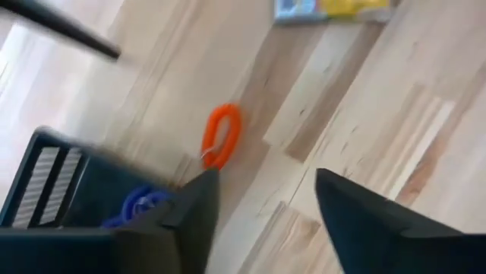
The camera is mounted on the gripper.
[INFO] gripper tip distance to the black basket at (x=69, y=191): 0.22 m
[INFO] gripper tip distance to the orange coil at (x=222, y=135): 0.13 m
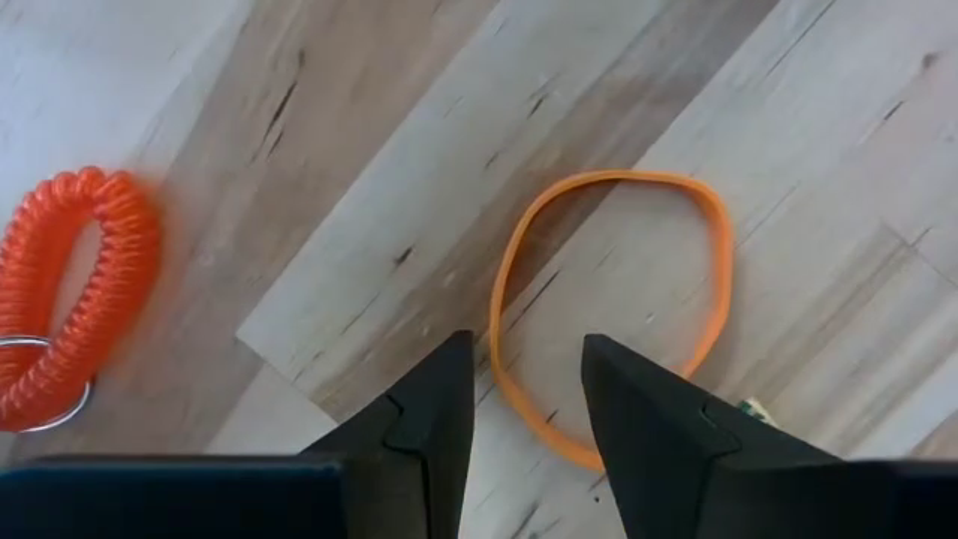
[INFO] gripper tip distance to the orange coil at (x=68, y=292): 0.11 m
